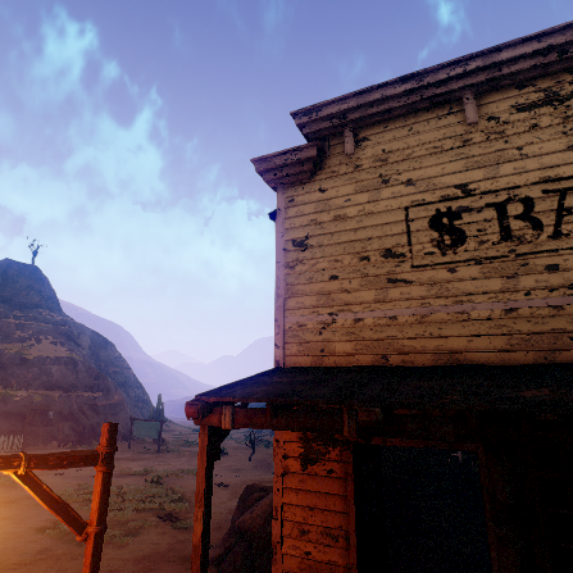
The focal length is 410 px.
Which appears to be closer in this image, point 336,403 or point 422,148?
point 336,403

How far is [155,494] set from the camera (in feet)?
54.2

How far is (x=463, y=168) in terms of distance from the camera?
647 centimetres

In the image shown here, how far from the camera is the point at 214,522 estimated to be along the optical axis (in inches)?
530

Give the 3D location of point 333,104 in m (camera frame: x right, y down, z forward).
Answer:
(0.83, -3.30, 7.36)

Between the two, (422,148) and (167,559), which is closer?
(422,148)

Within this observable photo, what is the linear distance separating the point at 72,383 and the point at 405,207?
35.6 metres

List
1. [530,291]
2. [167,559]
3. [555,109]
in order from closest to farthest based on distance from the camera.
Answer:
1. [530,291]
2. [555,109]
3. [167,559]

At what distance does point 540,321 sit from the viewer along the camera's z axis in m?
5.61

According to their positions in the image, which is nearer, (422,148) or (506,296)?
(506,296)

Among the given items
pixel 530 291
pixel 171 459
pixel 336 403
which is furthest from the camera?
pixel 171 459

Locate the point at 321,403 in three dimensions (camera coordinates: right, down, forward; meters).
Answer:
(0.32, 1.13, 4.12)

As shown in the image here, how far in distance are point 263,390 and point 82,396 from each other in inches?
1312

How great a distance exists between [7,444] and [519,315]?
29389mm

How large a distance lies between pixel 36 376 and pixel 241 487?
2324 cm

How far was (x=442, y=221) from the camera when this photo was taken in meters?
6.40

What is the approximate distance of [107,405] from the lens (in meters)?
34.6

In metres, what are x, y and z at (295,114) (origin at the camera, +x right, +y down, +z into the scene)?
(0.14, -3.25, 7.63)

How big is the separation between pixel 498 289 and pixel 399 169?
242cm

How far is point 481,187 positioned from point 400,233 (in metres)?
1.29

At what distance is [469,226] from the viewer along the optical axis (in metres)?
6.24

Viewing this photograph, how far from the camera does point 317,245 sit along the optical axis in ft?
23.4

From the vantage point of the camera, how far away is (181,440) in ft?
127
